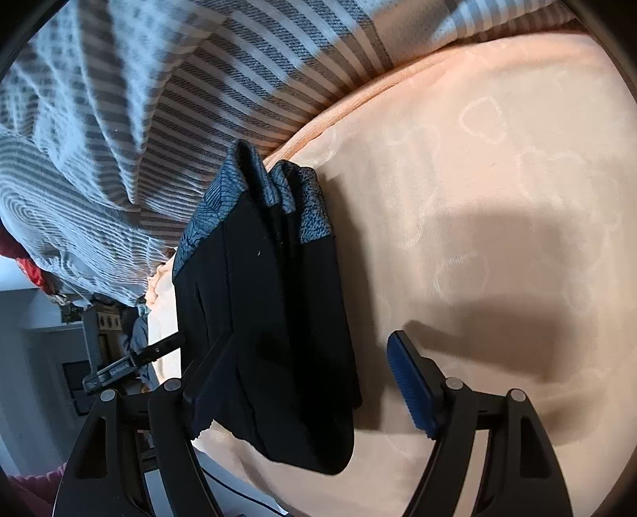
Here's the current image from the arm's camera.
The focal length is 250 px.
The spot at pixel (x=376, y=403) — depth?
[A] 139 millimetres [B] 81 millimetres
[A] 139 millimetres
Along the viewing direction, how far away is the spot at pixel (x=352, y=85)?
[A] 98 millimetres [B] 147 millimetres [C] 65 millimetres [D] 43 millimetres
[B] 147 millimetres
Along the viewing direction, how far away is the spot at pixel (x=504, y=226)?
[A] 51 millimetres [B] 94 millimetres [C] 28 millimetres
[B] 94 millimetres
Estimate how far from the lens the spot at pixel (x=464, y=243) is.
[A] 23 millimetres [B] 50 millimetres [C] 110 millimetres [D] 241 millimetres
[C] 110 millimetres
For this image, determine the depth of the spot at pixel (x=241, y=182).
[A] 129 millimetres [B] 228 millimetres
[A] 129 millimetres
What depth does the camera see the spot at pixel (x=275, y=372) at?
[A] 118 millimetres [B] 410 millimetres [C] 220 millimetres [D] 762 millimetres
[A] 118 millimetres
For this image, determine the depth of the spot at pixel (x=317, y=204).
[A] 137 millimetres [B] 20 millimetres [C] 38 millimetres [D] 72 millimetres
[A] 137 millimetres
